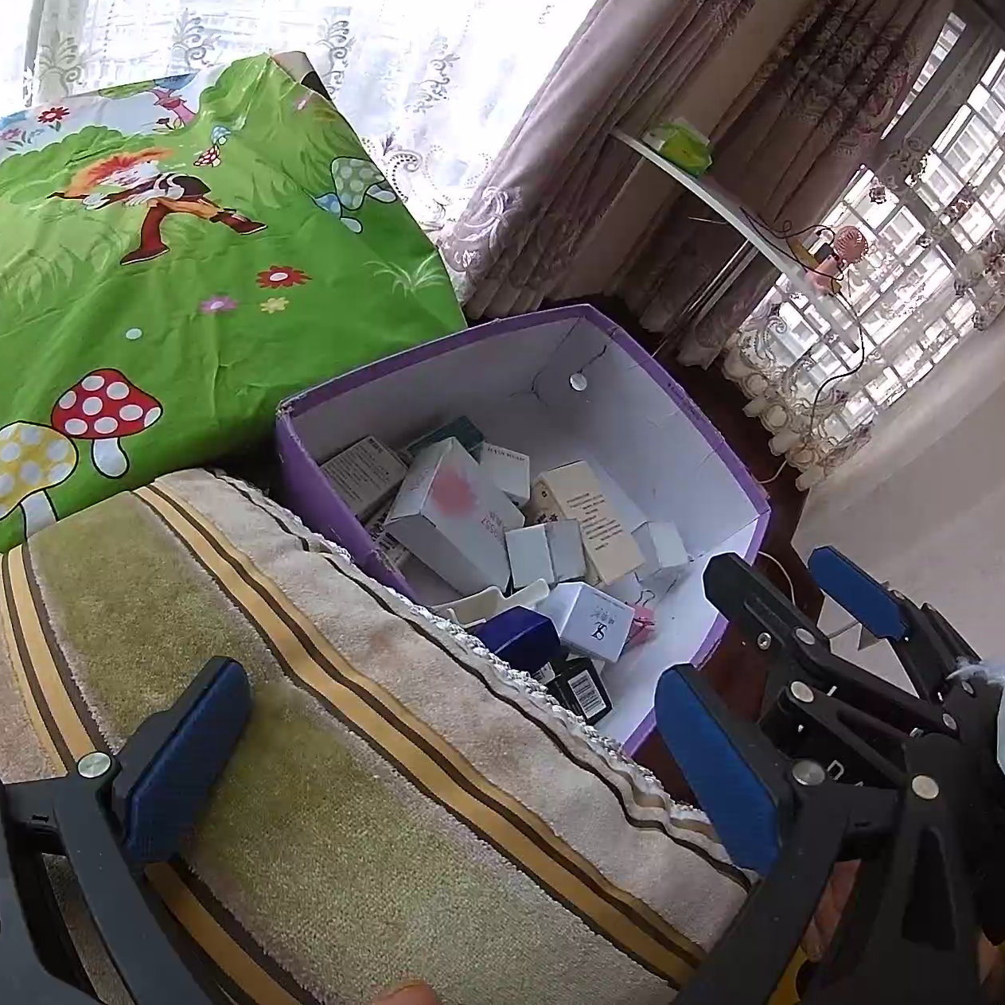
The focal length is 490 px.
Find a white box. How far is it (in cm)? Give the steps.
Position in the image: (452, 518)
Endpoints: (407, 473), (508, 560)
Span in the image = √((508 − 407)² + (560 − 473)²) = 133 px
Real span ≈ 8.6 cm
Distance from the camera = focal length × real span ÷ span in the image = 490 × 8.6 ÷ 133 = 31.7 cm
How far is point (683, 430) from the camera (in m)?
0.39
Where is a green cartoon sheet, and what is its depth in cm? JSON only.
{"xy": [85, 295], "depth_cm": 22.5}
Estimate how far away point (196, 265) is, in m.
0.27
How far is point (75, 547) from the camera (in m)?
0.13
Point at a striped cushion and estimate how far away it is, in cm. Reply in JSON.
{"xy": [408, 812], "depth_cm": 8.6}
